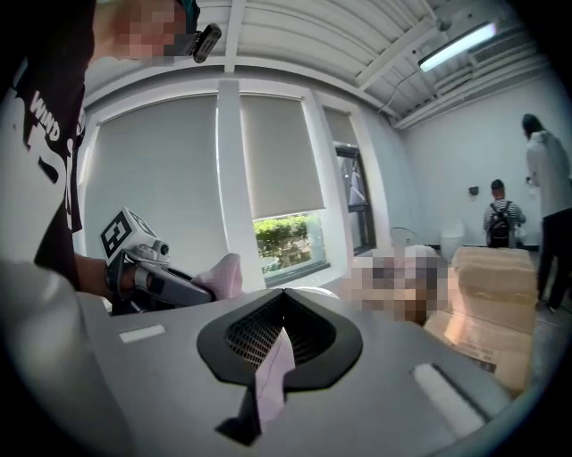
How far is it from the spot at (162,230) over to the spot at (343,262)?
1: 1.63 m
2: 2.52 m

1: 1.63 m

How far is it from the spot at (193,246) over to the spot at (184,204)?
1: 0.58 m
2: 0.12 m
3: 0.20 m
4: 0.34 m

4: 0.34 m

How far is it from the spot at (307,145) over to the spot at (323,232)?
1: 1.96 m
2: 3.97 m
3: 0.97 m
4: 8.04 m

3: 0.97 m

the depth at the spot at (219,219)?
1: 1.60 m
2: 1.02 m

2: 1.02 m

Ranking the spot at (193,246) and the spot at (343,262) by distance from the camera, which comes out farther?
1: the spot at (343,262)
2: the spot at (193,246)

1: the spot at (343,262)

What's the camera depth reading for the spot at (307,145)?
1: 1.96 m
2: 1.32 m
3: 4.29 m
4: 2.90 m

2: 1.32 m

Going by depth from the camera, is the spot at (323,232) the nearer one relative to the spot at (162,230)?
1: No
2: Yes

1: No

